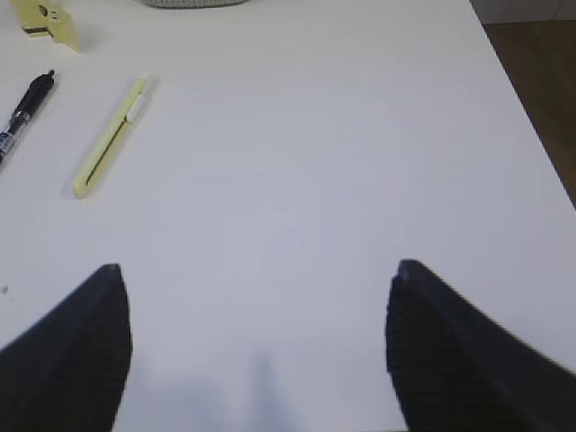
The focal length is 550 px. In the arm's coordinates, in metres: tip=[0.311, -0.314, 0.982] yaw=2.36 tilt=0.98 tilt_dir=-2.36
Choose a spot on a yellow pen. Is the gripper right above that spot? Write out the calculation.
Yellow pen: at (97, 161)
Spot straight below the gripper: (246, 417)
Offset right in the image ≈ -0.107 m
Offset up in the image ≈ 0.173 m
Image right, in the arm's axes = (cos(yaw), sin(yaw)) = (cos(2.36), sin(2.36)) = (-0.710, 0.704)
Image up, in the arm's axes = (-sin(yaw), cos(yaw)) = (-0.704, -0.710)
Move = offset right × image right + offset up × image up = -0.107 × (-0.710, 0.704) + 0.173 × (-0.704, -0.710) = (-0.046, -0.198) m
Target = tip + move = (0.311, -0.314) + (-0.046, -0.198) = (0.265, -0.512) m
Length of the move = √((-0.046)² + (-0.198)²) = 0.203 m
Lined up (within 0.02 m)? 0.203 ≥ 0.02, so no
